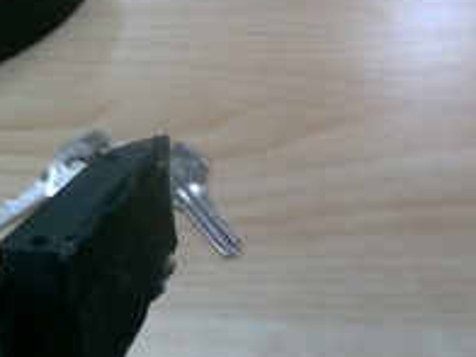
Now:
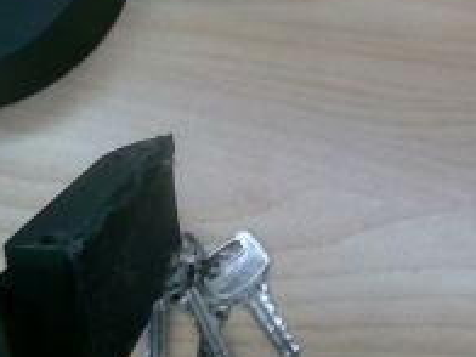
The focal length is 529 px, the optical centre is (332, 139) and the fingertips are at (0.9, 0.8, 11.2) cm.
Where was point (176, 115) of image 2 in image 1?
[122, 69]
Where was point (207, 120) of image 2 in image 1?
[152, 69]
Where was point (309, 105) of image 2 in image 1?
[251, 48]
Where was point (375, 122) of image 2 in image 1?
[316, 53]
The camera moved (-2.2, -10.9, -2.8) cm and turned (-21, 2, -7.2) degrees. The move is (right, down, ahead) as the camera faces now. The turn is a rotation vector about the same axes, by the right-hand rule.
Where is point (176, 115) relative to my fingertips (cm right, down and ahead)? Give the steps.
Match in image 1: (122, 69)
Lens distortion: small
With the camera's turn undone = (122, 69) rotated by (21, -2, 7.2) degrees = (94, -185)
Disparity in y = -185 - 115 = -300 px
Pixels from centre = -185 - 139 = -324 px
Depth = (focal length * move down - pixels from centre * move ahead) / disparity = (529 * (-10.9) - (-324) * (-2.8)) / (-300) = (-5766.1 - 907.2) / (-300) = -6673.3 / (-300) = 22.2 cm
Right of the camera = (x - centre x) * depth / focal length = (176 - 332) * 22.2 / 529 = -6.5 cm
Down from the camera = (y - centre y) * depth / focal length = (115 - 139) * 22.2 / 529 = -1.0 cm
From the fingertips = (right, down, depth) - fingertips = (-6.5, -1.0, 22.2) - (0.9, 0.8, 11.2) = (-7.4, -1.8, 11.0) cm
Is that point where the fingertips would close? no
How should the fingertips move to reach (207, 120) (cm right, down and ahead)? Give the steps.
Match in image 1: (152, 69)
Lens distortion: small
With the camera's turn undone = (152, 69) rotated by (21, -2, 7.2) degrees = (130, -179)
Disparity in y = -179 - 120 = -299 px
Pixels from centre = -179 - 139 = -318 px
Depth = (focal length * move down - pixels from centre * move ahead) / disparity = (529 * (-10.9) - (-318) * (-2.8)) / (-299) = (-5766.1 - 890.4) / (-299) = -6656.5 / (-299) = 22.3 cm
Right of the camera = (x - centre x) * depth / focal length = (207 - 332) * 22.3 / 529 = -5.3 cm
Down from the camera = (y - centre y) * depth / focal length = (120 - 139) * 22.3 / 529 = -0.8 cm
From the fingertips = (right, down, depth) - fingertips = (-5.3, -0.8, 22.3) - (0.9, 0.8, 11.2) = (-6.2, -1.6, 11.1) cm
Is that point where the fingertips would close? no
